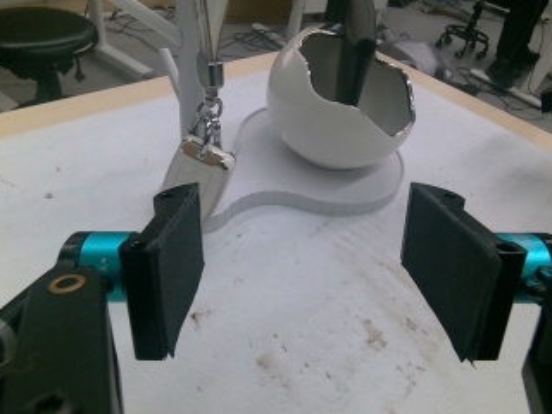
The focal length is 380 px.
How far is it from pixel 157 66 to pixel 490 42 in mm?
2294

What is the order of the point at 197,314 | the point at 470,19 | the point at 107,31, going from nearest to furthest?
the point at 197,314 → the point at 107,31 → the point at 470,19

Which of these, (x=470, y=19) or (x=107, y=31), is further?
(x=470, y=19)

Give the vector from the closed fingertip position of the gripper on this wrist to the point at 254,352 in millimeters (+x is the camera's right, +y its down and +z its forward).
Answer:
(-21, 79, 109)

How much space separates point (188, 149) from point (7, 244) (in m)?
0.136

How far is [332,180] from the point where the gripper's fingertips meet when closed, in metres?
0.230

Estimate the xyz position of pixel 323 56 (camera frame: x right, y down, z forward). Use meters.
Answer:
(0.040, -0.127, 0.315)

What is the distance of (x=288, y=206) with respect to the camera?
32.1 cm

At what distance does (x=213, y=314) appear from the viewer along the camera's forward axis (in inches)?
9.27

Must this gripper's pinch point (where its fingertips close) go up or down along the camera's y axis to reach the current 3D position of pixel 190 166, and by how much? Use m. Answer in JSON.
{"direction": "up", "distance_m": 0.035}

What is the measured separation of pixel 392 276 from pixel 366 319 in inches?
1.88

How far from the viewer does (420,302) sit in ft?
0.890

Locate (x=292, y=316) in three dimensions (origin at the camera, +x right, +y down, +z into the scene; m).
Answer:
(0.011, 0.072, 0.245)

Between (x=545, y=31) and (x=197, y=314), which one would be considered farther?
(x=545, y=31)

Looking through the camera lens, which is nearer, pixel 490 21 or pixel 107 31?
pixel 107 31

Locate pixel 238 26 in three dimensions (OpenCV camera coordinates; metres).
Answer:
(-0.244, -1.181, 2.443)

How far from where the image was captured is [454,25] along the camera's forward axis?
2677 mm

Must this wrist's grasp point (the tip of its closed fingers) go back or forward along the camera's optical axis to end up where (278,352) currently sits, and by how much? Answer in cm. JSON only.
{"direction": "forward", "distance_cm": 11.2}

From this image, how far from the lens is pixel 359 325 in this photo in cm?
24.9

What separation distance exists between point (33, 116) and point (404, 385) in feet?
1.279

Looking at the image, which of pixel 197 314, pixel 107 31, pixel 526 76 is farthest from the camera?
pixel 526 76

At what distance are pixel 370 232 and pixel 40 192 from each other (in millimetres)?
264

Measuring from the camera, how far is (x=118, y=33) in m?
2.080

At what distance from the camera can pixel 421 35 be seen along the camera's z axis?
8.729ft

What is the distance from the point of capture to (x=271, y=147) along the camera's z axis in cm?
35.9

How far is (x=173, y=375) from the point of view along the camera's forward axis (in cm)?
20.5

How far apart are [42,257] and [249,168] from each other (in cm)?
17.1
